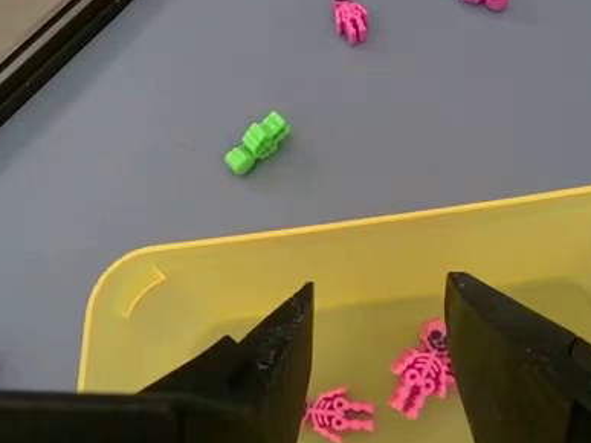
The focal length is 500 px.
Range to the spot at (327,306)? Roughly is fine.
20cm
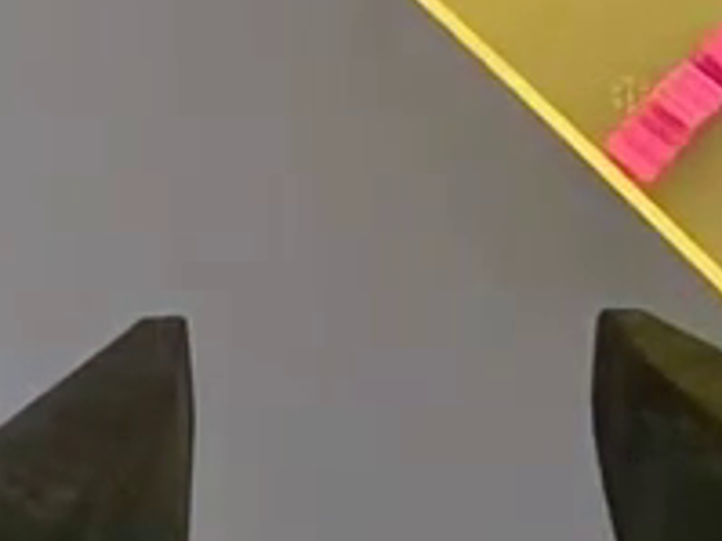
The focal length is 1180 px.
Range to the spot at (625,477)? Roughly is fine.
10cm
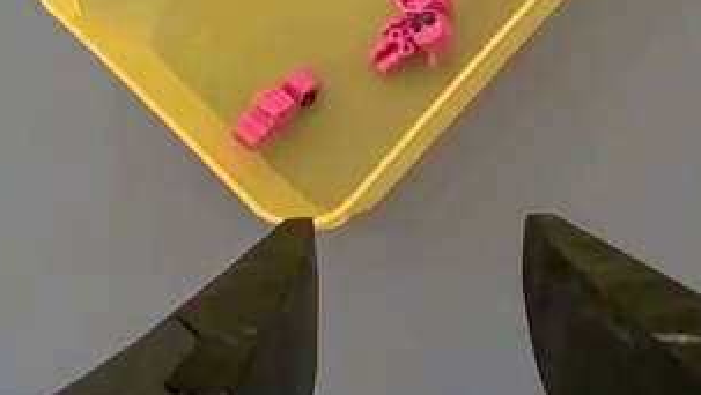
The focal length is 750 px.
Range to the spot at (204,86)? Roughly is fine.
27cm
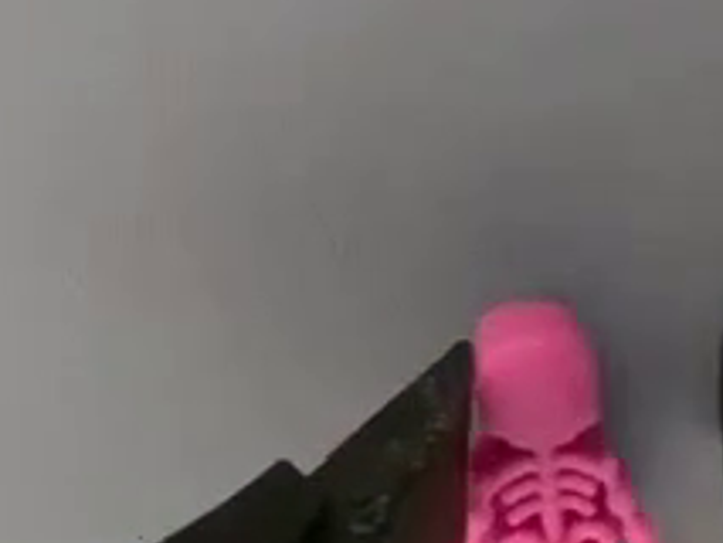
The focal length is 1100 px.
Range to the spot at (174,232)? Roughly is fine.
11cm
